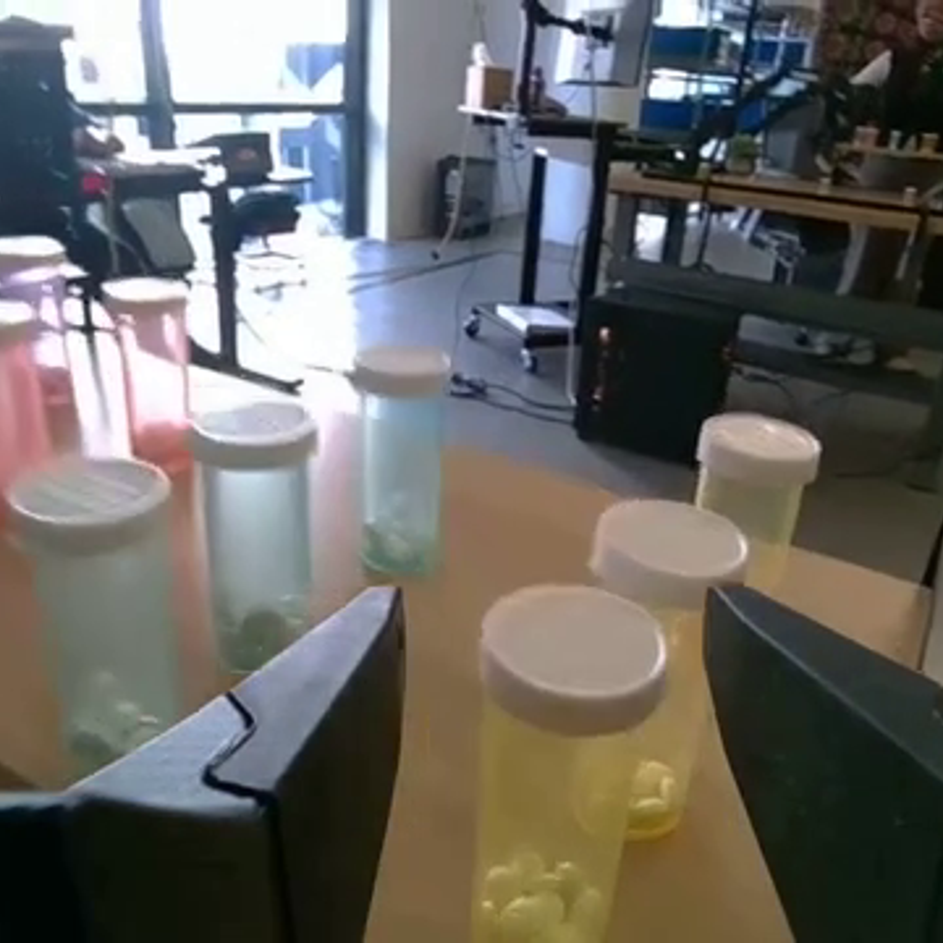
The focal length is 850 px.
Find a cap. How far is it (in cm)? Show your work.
Location: (760, 449)
Edges: (698, 450), (818, 450)
Size in the image = 818 − 698 = 120 px
True size ≈ 2.7 cm
Distance from the camera = focal length × true size ÷ size in the image = 850 × 2.7 ÷ 120 = 19.1 cm
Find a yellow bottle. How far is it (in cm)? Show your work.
Location: (572, 643)
Edges: (479, 763), (631, 767)
Size in the image = √((631 − 479)² + (767 − 763)²) = 152 px
True size ≈ 2.2 cm
Distance from the camera = focal length × true size ÷ size in the image = 850 × 2.2 ÷ 152 = 12.3 cm
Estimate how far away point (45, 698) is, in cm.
18.9
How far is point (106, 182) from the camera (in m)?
2.370
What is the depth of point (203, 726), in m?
0.068
